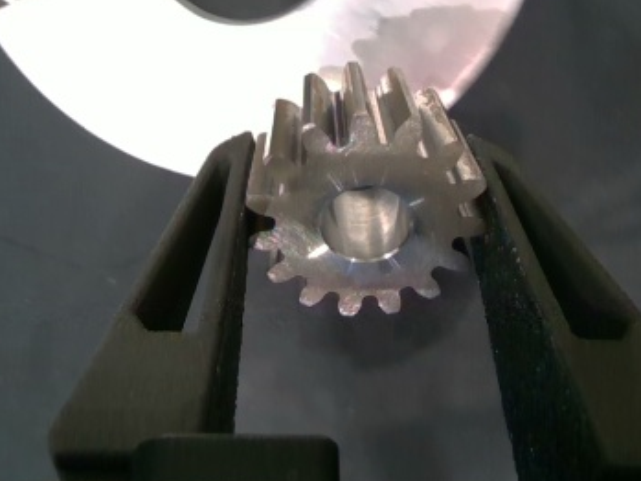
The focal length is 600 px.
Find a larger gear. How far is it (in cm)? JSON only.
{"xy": [366, 175], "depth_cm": 10.0}
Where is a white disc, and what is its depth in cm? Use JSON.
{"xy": [166, 76], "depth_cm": 15.6}
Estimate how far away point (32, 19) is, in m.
0.149
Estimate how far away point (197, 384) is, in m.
0.069
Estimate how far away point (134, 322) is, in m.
0.076
